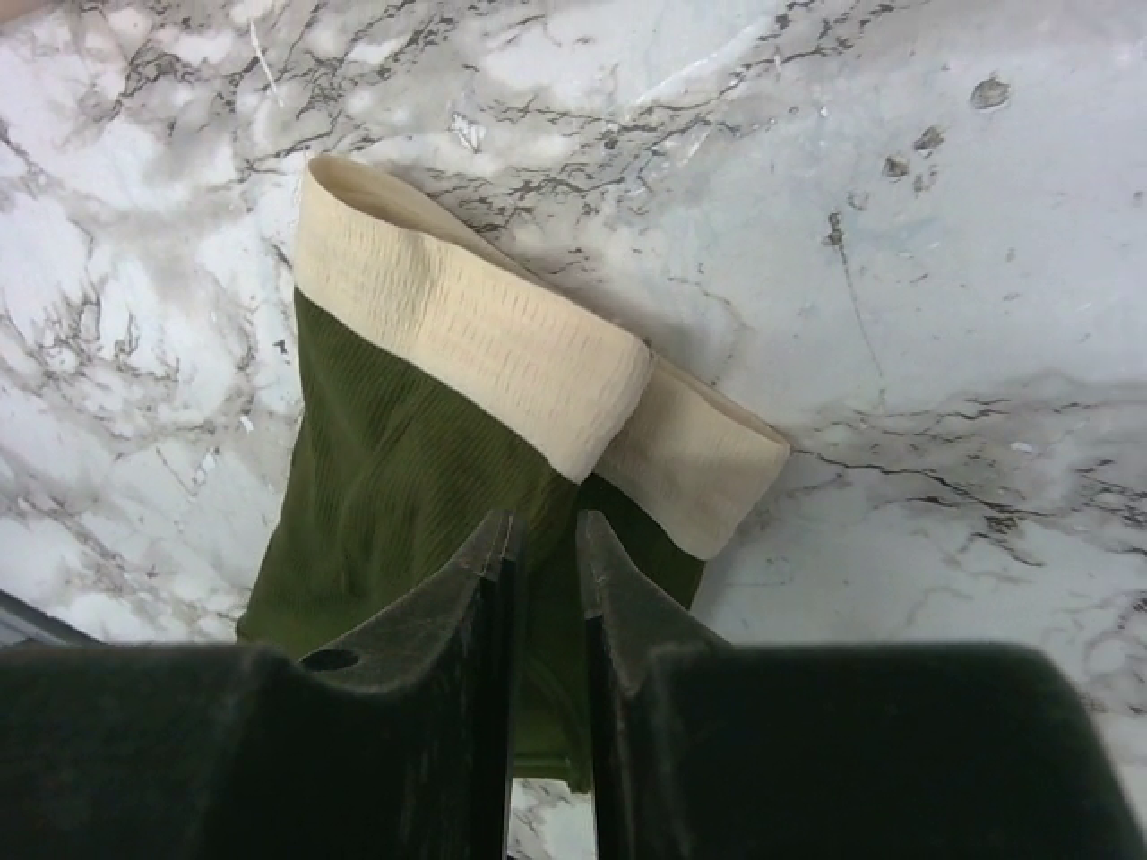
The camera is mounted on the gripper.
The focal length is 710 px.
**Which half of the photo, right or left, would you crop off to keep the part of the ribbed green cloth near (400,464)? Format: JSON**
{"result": "right"}

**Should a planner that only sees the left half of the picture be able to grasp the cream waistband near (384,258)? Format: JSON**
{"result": "yes"}

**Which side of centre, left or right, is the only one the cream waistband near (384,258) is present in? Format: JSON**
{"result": "left"}

